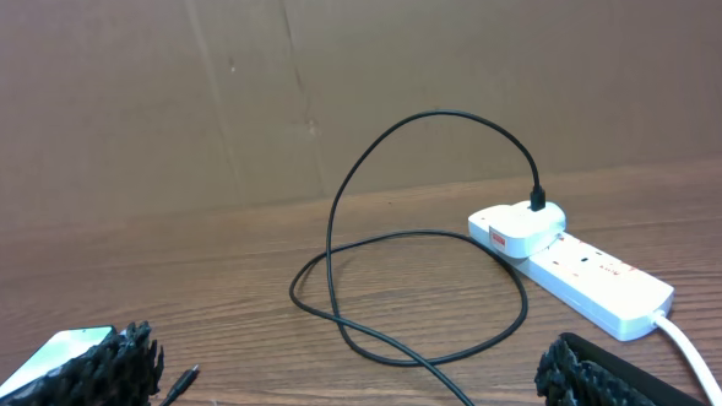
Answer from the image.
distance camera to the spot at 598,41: 52.5 cm
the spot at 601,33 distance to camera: 52.1 cm
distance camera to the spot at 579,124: 57.1 cm
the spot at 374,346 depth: 34.4 cm
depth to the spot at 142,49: 60.8 cm
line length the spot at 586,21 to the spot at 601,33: 2.6 cm
